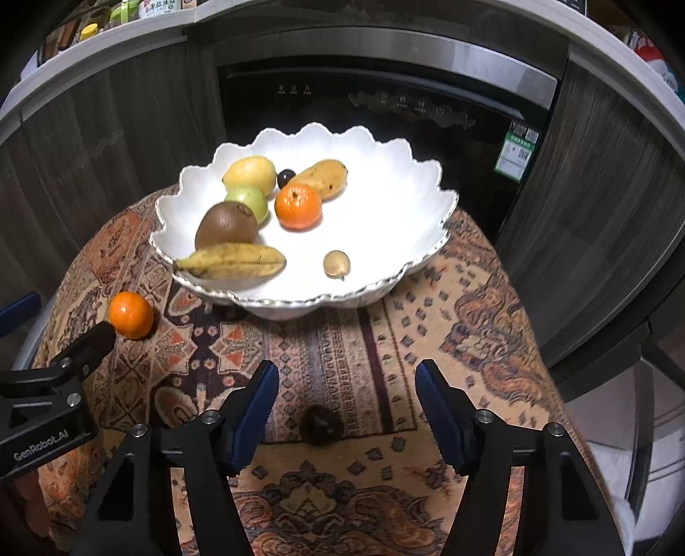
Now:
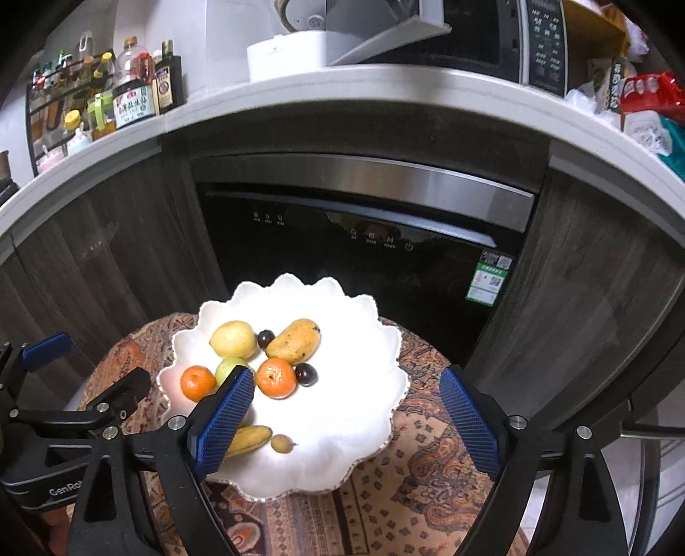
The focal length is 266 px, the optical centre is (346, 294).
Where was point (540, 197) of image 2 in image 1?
[562, 83]
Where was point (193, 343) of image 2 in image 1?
[204, 182]
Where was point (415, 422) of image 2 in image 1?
[456, 266]
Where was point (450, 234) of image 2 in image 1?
[481, 101]
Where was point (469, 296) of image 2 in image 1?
[497, 168]
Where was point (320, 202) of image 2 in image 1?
[351, 70]
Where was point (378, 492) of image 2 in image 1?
[422, 338]
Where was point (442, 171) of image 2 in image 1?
[472, 46]
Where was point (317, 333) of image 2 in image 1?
[345, 172]
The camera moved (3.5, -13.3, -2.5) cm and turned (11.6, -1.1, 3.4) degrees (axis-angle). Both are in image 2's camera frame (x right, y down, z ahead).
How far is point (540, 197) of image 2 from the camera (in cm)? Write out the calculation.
Same point in image 1: (562, 83)
Lens distortion: too large to triangulate
Estimated depth ≈ 22.9 cm
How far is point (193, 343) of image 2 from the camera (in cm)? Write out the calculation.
Same point in image 1: (204, 182)
Lens distortion: too large to triangulate
Estimated depth ≈ 30.3 cm
